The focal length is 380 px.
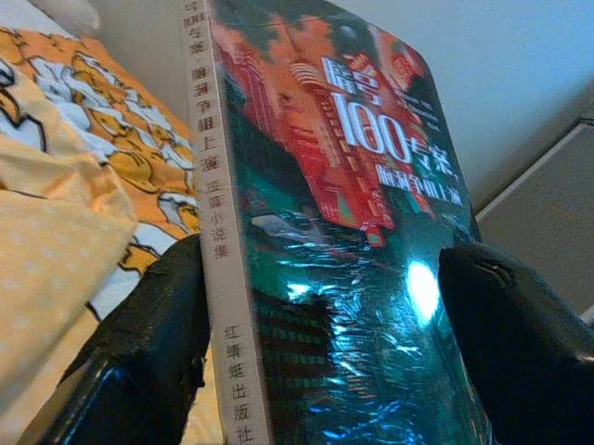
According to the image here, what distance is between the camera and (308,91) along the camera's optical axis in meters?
0.133

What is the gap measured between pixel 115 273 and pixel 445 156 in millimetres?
390

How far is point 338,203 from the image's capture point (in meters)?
0.121

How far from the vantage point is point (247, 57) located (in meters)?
0.118

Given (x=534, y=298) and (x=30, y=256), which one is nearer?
(x=534, y=298)

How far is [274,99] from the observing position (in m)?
0.119

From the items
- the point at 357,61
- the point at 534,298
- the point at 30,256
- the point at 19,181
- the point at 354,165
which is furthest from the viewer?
the point at 19,181

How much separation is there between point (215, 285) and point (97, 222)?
0.373 m

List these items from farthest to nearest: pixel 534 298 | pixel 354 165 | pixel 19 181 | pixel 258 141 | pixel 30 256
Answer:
pixel 19 181, pixel 30 256, pixel 354 165, pixel 258 141, pixel 534 298

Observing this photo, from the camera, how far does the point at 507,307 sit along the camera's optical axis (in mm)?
73

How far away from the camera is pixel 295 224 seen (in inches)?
4.16

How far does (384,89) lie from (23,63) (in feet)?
2.625

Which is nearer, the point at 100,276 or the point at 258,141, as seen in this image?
the point at 258,141

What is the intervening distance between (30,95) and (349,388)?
1.713 feet

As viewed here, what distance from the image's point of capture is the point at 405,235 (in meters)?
0.138

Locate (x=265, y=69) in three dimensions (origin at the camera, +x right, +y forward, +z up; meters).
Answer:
(-0.011, 0.122, 0.049)

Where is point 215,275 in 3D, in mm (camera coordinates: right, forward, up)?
(-19, 86, -12)

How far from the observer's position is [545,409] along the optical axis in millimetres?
64

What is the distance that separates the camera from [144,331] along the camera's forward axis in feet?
0.206

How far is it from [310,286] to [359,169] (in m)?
0.053

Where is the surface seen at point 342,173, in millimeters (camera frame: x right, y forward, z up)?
(14, 128, 17)

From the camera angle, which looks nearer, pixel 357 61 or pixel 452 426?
pixel 452 426

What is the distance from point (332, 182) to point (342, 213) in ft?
0.036
